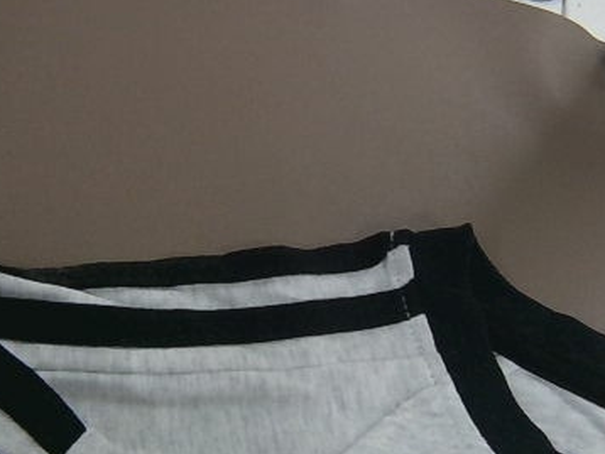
Quick one: depth of the spot at pixel (519, 400)? Use a full sentence. From where the picture was taken, the spot at pixel (519, 400) is about 25.1 cm away.
Quick one: depth of the spot at pixel (392, 331)? Use a full sentence. From where the picture was taken, the spot at pixel (392, 331) is about 24.9 cm away.
Quick one: depth of the spot at pixel (512, 201)? Use a full sentence. From where the picture was taken, the spot at pixel (512, 201) is about 29.3 cm away.
Quick one: depth of the spot at pixel (205, 346)? Use a full sentence. From where the picture was taken, the spot at pixel (205, 346) is about 22.8 cm away.
Quick one: depth of the spot at pixel (173, 382)? Use a full sentence. From where the picture was taken, the spot at pixel (173, 382) is about 22.0 cm away.
